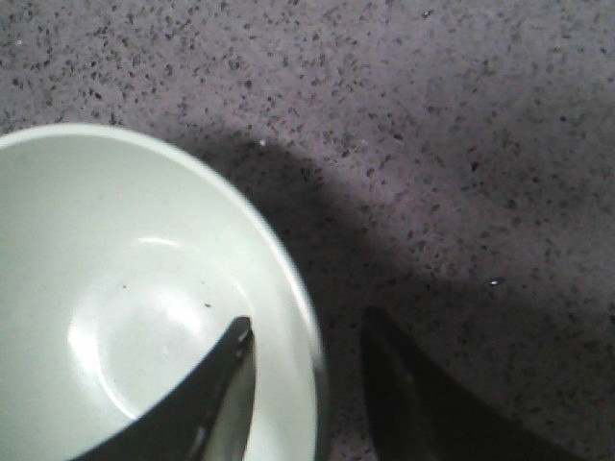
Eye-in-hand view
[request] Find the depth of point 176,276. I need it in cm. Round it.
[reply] Approximately 17 cm
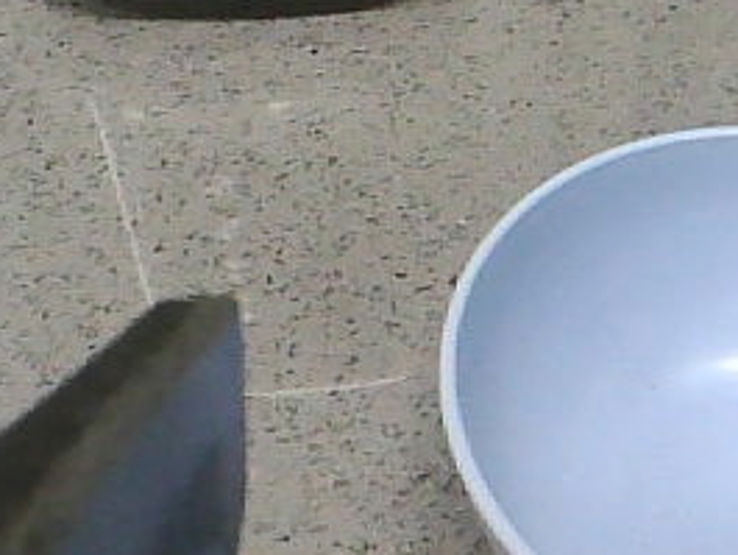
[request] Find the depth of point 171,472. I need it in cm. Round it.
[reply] Approximately 10 cm
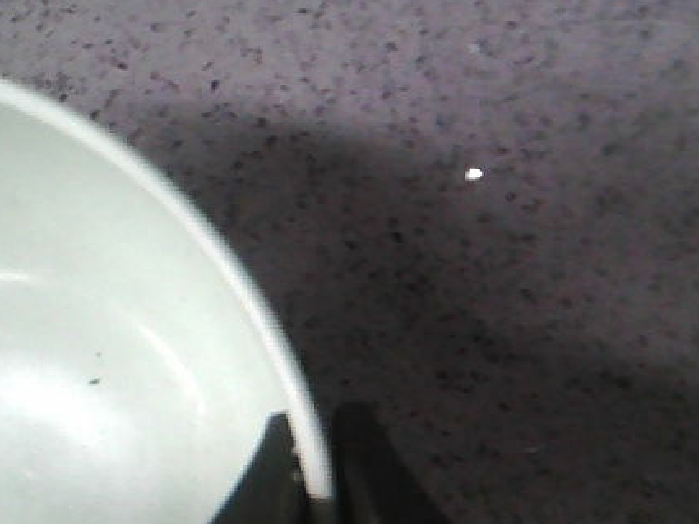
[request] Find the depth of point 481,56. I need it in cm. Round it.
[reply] Approximately 20 cm
